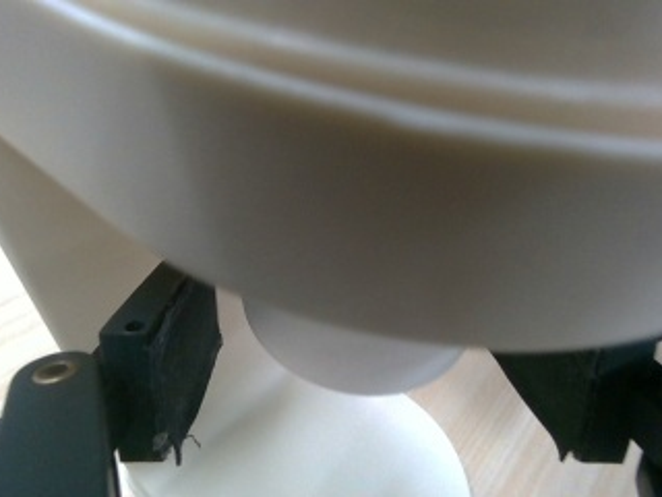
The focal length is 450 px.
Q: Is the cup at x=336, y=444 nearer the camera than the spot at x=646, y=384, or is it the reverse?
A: It's the spot at x=646, y=384.
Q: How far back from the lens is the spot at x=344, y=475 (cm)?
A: The spot at x=344, y=475 sits about 18.4 centimeters away.
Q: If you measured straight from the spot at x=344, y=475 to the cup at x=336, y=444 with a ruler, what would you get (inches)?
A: They're about 0.5 inches apart.
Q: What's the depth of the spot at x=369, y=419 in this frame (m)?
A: Looks like 0.202 meters.
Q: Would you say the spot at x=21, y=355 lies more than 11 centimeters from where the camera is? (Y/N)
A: Y.
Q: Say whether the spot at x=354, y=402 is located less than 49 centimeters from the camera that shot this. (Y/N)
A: Y.
